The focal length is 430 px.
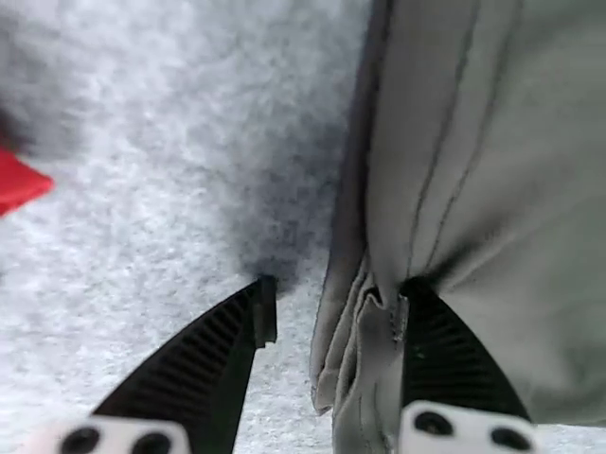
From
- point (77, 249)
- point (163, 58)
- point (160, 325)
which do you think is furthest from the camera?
point (160, 325)

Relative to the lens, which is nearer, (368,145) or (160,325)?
(368,145)

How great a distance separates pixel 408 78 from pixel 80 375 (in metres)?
0.136

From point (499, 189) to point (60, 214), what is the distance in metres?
0.099

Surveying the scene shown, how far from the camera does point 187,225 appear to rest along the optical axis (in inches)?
4.00

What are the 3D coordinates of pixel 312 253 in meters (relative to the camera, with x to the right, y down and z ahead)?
(0.006, 0.009, 0.114)

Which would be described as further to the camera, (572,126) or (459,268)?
(459,268)

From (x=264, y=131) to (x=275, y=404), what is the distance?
0.432 feet

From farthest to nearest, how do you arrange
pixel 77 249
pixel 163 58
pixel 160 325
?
pixel 160 325 → pixel 77 249 → pixel 163 58

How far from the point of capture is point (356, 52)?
7.8 centimetres

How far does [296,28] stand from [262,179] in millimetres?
33

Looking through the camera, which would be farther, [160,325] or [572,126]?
[160,325]

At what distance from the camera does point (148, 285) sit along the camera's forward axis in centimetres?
11.5

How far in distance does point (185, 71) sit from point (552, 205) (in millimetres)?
90

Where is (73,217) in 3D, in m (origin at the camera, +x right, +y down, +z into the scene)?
(-0.048, -0.001, 0.095)

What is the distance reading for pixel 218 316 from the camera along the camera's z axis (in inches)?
4.27

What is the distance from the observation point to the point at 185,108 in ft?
0.265

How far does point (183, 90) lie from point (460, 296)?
95 mm

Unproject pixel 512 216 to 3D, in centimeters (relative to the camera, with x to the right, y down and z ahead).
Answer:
(5.4, -0.1, 10.6)

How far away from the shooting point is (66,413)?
16.2 cm

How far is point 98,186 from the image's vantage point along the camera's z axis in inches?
3.57

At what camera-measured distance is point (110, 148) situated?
85 millimetres

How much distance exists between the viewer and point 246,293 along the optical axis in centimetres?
11.5
